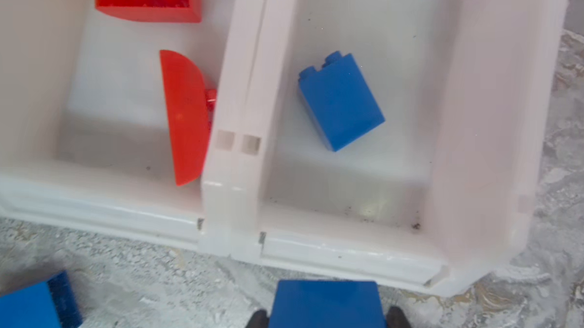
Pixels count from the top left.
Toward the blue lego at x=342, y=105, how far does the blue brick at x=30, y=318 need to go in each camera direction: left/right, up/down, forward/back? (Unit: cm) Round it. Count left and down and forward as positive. [-16, -11, +0]
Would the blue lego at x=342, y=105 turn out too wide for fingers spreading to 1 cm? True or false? true
